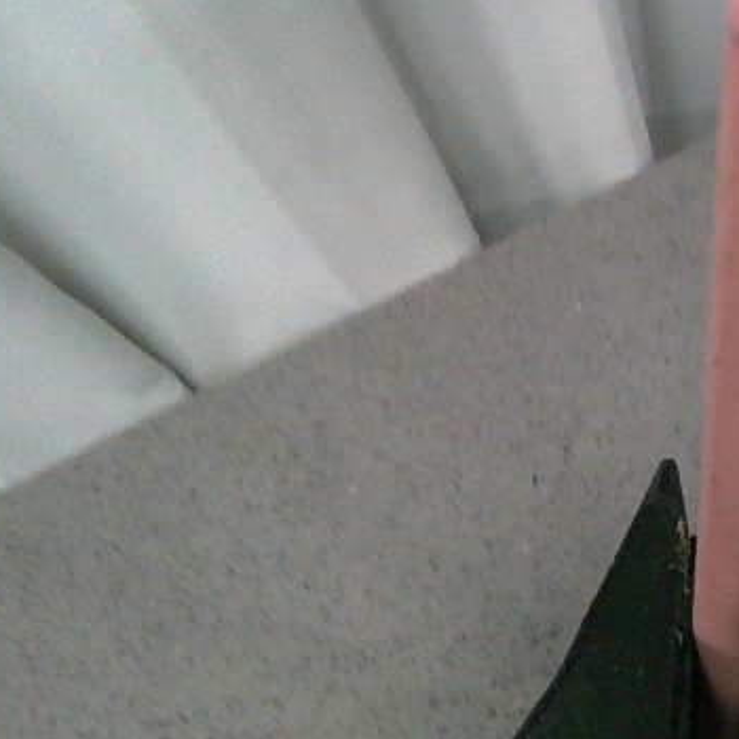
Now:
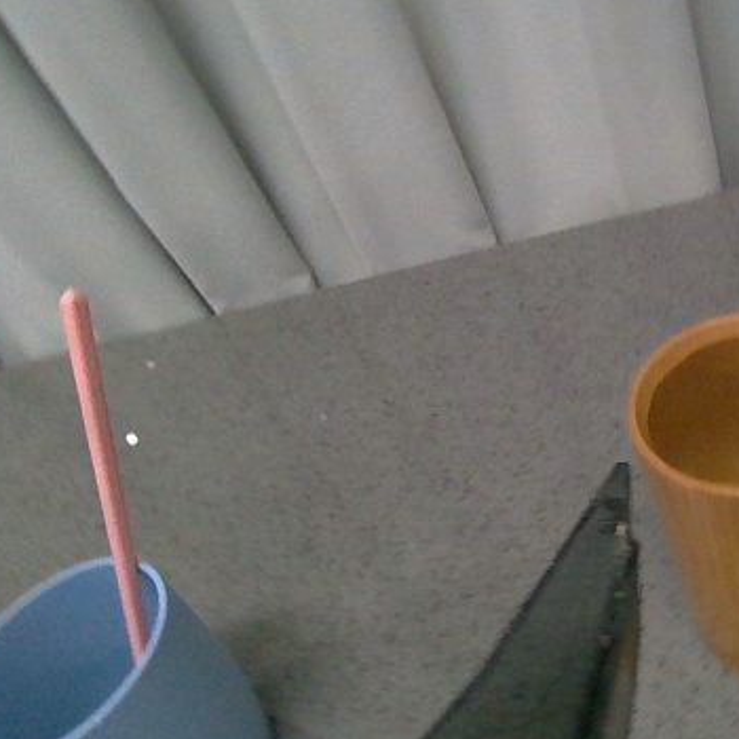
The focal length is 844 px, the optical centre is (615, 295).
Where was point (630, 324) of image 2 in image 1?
[411, 511]
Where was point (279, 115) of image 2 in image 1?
out of view
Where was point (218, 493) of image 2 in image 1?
out of view
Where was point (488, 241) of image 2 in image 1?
[175, 392]
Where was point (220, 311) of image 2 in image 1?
out of view
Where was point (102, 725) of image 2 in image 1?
out of view
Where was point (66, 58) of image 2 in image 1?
out of view
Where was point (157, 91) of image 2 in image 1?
out of view
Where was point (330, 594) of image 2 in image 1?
out of view
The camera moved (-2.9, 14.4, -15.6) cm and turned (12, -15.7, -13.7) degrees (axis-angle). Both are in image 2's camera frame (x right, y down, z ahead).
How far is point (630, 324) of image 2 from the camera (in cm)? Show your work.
Match in image 1: (411, 511)
Lens distortion: small
Without the rotation = (411, 511) rotated by (-12, 15.7, 13.7) degrees = (570, 670)
Parallax in y = 670 − 324 = 346 px
Pixels from centre = 670 − 295 = 375 px
Depth = (focal length × move down − pixels from centre × move ahead) ÷ parallax = (844 × 14.4 − 375 × (-15.6)) ÷ 346 = (12153.6 − (-5850)) ÷ 346 = 18003.6 ÷ 346 = 52.0 cm
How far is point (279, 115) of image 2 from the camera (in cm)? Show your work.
Match in image 1: out of view, so can't triangulate
Depth ≈ 55.4 cm
